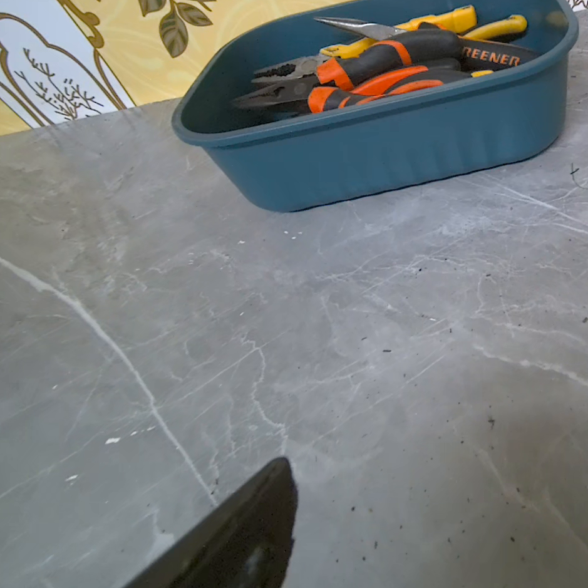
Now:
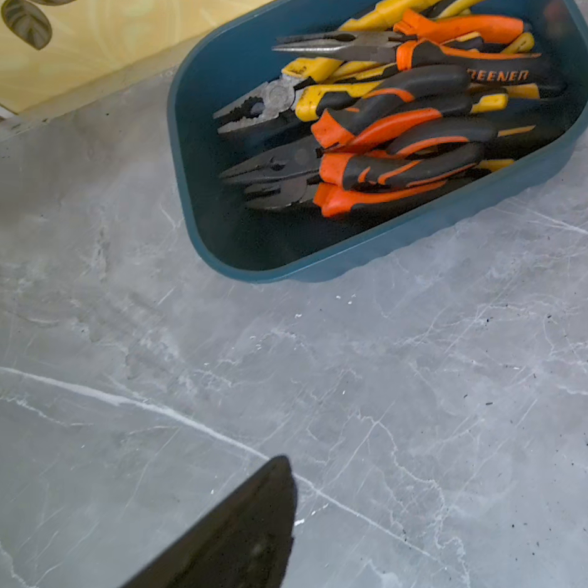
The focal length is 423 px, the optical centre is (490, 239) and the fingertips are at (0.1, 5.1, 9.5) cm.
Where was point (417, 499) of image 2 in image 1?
[254, 444]
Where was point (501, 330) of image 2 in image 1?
[431, 281]
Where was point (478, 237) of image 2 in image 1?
[440, 200]
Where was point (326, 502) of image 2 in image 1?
[154, 424]
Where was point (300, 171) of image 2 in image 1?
[294, 98]
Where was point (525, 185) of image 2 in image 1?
[496, 148]
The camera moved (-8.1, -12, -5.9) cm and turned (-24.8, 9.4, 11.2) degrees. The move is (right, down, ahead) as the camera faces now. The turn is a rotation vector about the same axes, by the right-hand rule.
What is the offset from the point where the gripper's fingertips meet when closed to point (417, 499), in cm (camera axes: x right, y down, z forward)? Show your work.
Match in image 1: (254, 444)
Lens distortion: small
Without the rotation = (254, 444) rotated by (24.8, -9.4, -11.2) degrees = (219, 302)
Shift in x = 219 − 417 = -198 px
Pixels from centre = 219 − 490 = -271 px
Depth = (focal length × move right − pixels from centre × move ahead) ÷ shift = (423 × (-8.1) − (-271) × (-5.9)) ÷ (-198) = (-3426.3 − 1598.9) ÷ (-198) = -5025.2 ÷ (-198) = 25.4 cm
Right of the camera ≈ -4.4 cm
Down from the camera ≈ 14.6 cm
Offset = (right, down, depth) − fingertips = (-4.4, 14.6, 25.4) − (0.1, 5.1, 9.5) = (-4.5, 9.5, 15.9) cm
Between the fingers? no
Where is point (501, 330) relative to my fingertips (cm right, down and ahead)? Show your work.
Match in image 1: (431, 281)
Lens distortion: small
Without the rotation = (431, 281) rotated by (24.8, -9.4, -11.2) degrees = (344, 111)
Shift in y = 111 − 330 = -219 px
Pixels from centre = 111 − 239 = -128 px
Depth = (focal length × move down − pixels from centre × move ahead) ÷ shift = (423 × (-12) − (-128) × (-5.9)) ÷ (-219) = (-5076 − 755.2) ÷ (-219) = -5831.2 ÷ (-219) = 26.6 cm
Right of the camera ≈ 0.7 cm
Down from the camera ≈ 5.4 cm
Offset = (right, down, depth) − fingertips = (0.7, 5.4, 26.6) − (0.1, 5.1, 9.5) = (0.6, 0.3, 17.1) cm
Between the fingers? no
